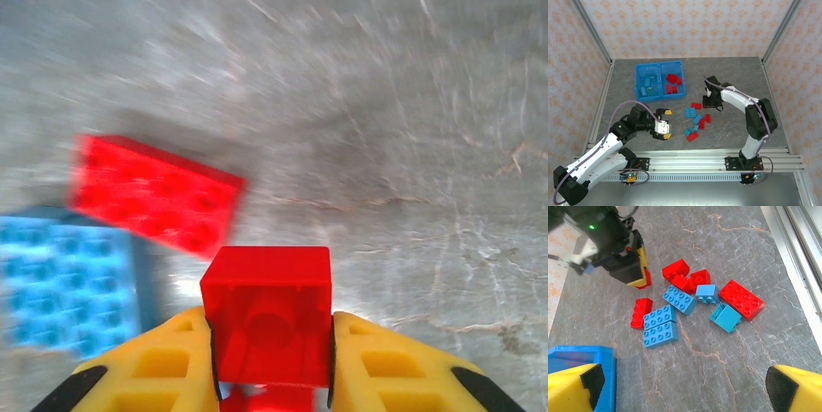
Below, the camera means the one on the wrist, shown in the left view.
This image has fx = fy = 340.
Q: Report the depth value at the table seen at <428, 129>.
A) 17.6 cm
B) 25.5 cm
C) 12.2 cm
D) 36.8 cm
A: C) 12.2 cm
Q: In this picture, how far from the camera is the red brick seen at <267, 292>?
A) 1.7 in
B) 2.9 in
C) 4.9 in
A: B) 2.9 in
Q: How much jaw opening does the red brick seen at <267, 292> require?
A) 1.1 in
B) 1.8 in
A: A) 1.1 in
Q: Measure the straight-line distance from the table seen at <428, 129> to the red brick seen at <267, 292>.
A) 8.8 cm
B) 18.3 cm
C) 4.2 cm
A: A) 8.8 cm
